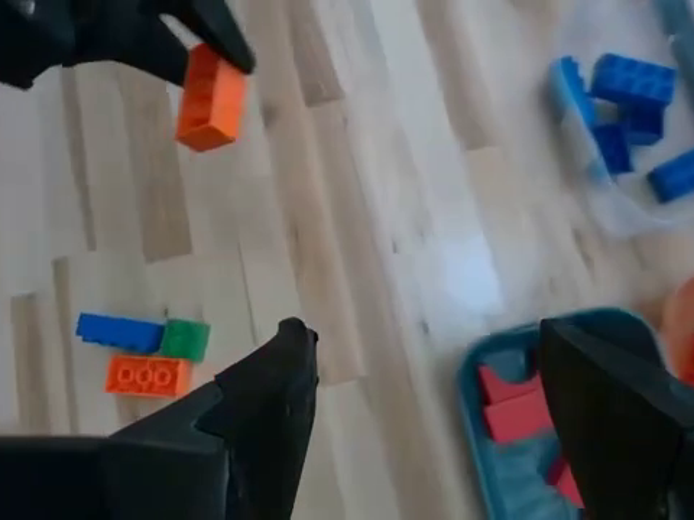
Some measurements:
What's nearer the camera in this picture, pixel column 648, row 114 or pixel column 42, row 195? Pixel column 648, row 114 is closer to the camera.
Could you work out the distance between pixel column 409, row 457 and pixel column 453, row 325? Approximately 0.12 m.
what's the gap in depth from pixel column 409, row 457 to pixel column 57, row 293 Estimated 0.07 m.
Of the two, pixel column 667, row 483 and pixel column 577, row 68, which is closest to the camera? Pretty sure it's pixel column 667, row 483.
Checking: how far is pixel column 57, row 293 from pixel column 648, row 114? About 0.56 m.
